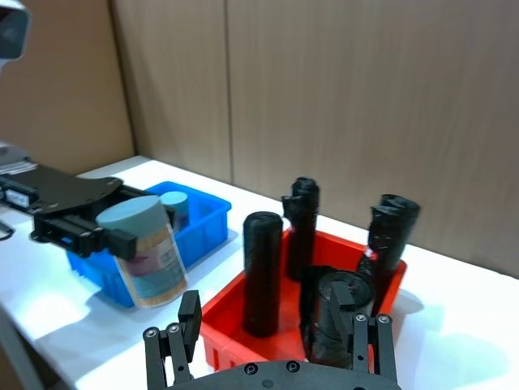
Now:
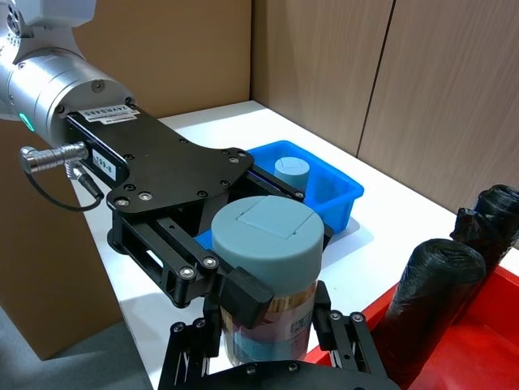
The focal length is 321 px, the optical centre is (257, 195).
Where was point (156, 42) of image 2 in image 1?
[33, 116]
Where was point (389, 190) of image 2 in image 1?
[259, 204]
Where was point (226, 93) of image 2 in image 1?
[112, 152]
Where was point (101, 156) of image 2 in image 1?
[15, 192]
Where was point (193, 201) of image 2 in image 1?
[83, 204]
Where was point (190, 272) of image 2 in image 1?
[86, 233]
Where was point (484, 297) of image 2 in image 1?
[321, 256]
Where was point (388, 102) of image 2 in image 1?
[243, 139]
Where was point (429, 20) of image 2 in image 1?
[253, 79]
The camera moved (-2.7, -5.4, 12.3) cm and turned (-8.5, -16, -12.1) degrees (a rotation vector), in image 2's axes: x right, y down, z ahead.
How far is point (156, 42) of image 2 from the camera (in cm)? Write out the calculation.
Match in image 1: (33, 116)
Lens distortion: small
Corrected for the turn = (33, 116) rotated by (8.5, 16, 12.1) degrees = (162, 44)
Parallax in x = 162 - 156 = 6 px, too small to triangulate
Estimated depth ≈ 69.2 cm
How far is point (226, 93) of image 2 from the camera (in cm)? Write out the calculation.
Match in image 1: (112, 152)
Lens distortion: small
Corrected for the turn = (112, 152) rotated by (8.5, 16, 12.1) degrees = (223, 88)
Parallax in y = 88 - 93 = -5 px, too small to triangulate
Estimated depth ≈ 85.3 cm
